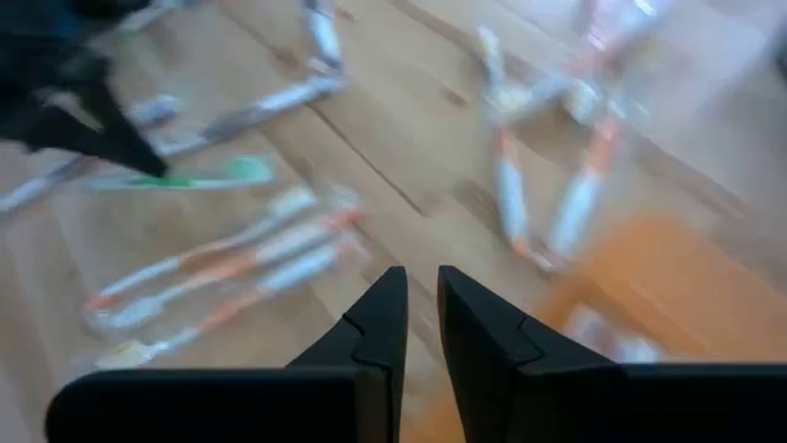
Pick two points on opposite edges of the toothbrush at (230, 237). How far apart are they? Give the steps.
Actual span ≈ 18.2 cm
Edges: (95, 310), (313, 193)
Span in the image = √((313 − 95)² + (310 − 193)²) = 247 px
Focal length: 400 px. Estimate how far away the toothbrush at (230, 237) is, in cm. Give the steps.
Depth = focal length × actual span ÷ span in the image = 400 × 18.2 ÷ 247 = 29.5 cm
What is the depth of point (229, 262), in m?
0.287
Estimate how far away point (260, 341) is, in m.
0.261
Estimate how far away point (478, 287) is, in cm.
9.1
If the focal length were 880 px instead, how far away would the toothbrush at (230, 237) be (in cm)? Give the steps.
Depth = focal length × actual span ÷ span in the image = 880 × 18.2 ÷ 247 = 64.8 cm
